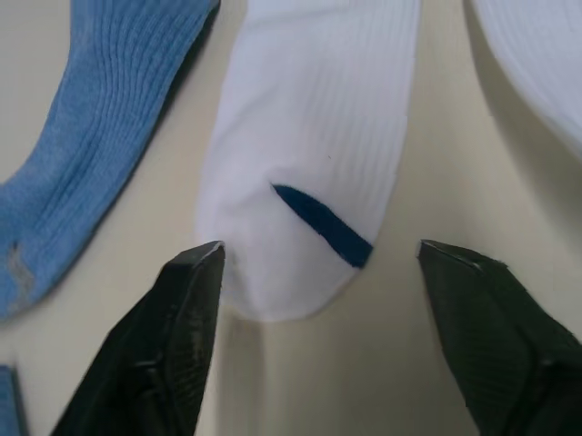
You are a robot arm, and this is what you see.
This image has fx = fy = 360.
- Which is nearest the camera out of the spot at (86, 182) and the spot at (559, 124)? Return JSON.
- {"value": "spot at (559, 124)"}
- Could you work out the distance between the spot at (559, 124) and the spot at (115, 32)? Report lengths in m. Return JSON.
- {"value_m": 0.170}
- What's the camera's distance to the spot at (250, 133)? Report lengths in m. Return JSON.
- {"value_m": 0.123}
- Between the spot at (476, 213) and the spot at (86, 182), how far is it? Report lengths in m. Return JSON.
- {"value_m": 0.159}
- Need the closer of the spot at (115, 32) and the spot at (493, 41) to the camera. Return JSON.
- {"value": "spot at (493, 41)"}
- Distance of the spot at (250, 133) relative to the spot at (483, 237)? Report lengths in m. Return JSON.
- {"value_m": 0.079}
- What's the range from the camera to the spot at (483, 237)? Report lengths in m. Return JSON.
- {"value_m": 0.095}
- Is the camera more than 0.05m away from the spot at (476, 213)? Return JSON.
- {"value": true}
